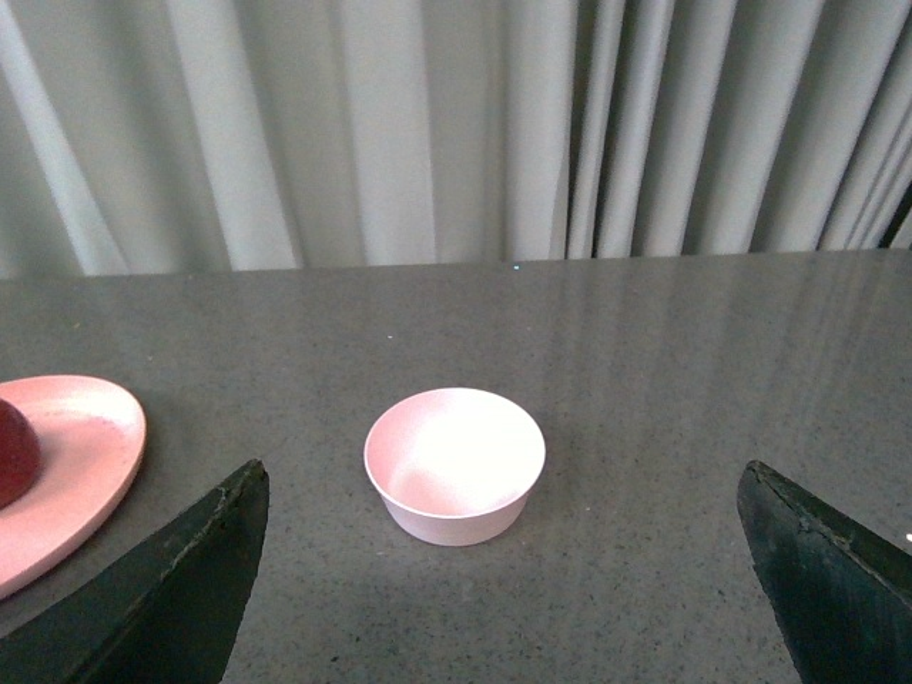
Compared with the right side of the image, does the left side show more or less of the apple? more
Which side of the frame, left or right, holds the apple? left
